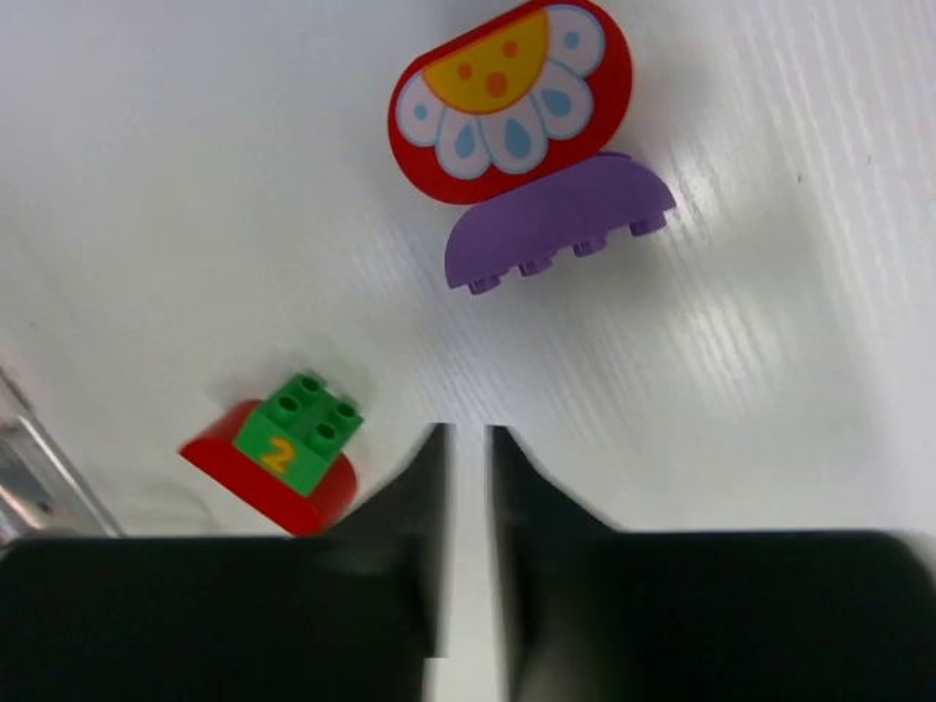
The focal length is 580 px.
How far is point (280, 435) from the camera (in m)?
0.19
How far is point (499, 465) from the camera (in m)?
0.11
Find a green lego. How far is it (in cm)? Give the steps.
Position in the image: (300, 427)
Endpoints: (268, 470), (326, 391)
Apparent size = √((326 - 268)² + (470 - 391)²) = 98 px
Real size ≈ 3.5 cm
Distance = focal length · real size / apparent size = 580 · 3.5 / 98 = 20.7 cm
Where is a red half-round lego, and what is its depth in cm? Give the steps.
Position in the image: (521, 98)
Endpoints: (397, 160), (627, 45)
Apparent size = √((627 - 397)² + (160 - 45)²) = 257 px
Real size ≈ 6.2 cm
Distance = focal length · real size / apparent size = 580 · 6.2 / 257 = 14.0 cm
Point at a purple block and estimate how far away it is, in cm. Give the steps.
Position in the image: (571, 208)
Endpoints: (447, 259), (661, 179)
Apparent size = √((661 - 447)² + (259 - 179)²) = 228 px
Real size ≈ 5.8 cm
Distance = focal length · real size / apparent size = 580 · 5.8 / 228 = 14.8 cm
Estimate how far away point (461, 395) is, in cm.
20.7
